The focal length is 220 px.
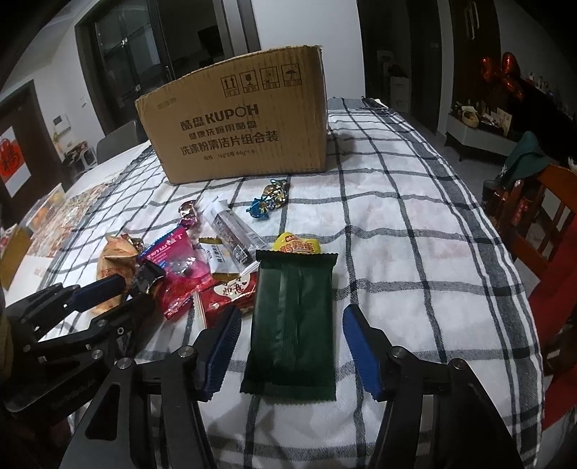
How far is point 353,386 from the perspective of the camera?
10.4cm

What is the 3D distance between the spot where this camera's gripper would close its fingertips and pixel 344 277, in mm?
46

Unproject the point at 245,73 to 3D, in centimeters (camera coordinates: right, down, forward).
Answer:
(-4.5, -17.0, 16.3)

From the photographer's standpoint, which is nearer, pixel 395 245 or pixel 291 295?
pixel 291 295

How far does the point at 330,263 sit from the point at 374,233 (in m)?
0.065

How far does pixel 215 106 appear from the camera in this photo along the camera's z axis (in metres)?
0.194

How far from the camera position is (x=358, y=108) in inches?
17.71

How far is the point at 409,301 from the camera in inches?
5.22

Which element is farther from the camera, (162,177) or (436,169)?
(162,177)

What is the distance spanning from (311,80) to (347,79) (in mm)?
1241

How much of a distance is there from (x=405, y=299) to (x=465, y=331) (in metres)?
0.052

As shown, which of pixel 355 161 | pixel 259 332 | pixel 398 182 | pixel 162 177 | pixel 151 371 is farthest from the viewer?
pixel 162 177

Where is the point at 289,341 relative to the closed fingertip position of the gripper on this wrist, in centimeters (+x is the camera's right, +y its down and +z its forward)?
(-0.3, 1.2, -1.9)

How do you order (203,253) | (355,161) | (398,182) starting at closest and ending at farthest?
(203,253)
(398,182)
(355,161)

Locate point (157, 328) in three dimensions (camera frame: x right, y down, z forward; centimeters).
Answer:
(-10.6, 6.3, 14.5)

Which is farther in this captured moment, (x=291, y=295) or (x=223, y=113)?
(x=223, y=113)

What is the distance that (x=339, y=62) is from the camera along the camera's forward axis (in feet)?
3.077

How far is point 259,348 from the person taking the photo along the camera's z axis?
0.108 m

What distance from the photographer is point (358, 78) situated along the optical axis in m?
0.999

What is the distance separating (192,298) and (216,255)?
0.039 m

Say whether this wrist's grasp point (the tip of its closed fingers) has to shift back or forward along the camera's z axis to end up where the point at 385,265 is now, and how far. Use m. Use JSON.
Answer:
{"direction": "forward", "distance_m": 0.025}

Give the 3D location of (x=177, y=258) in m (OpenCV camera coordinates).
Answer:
(-0.095, 0.009, 0.167)

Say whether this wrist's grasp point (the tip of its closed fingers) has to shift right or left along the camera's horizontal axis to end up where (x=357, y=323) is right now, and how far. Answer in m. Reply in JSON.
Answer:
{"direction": "right", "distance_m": 0.029}

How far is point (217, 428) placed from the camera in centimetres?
9.4

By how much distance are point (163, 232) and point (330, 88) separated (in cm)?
133.3

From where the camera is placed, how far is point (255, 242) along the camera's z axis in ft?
0.566

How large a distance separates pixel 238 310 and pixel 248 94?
0.658 ft
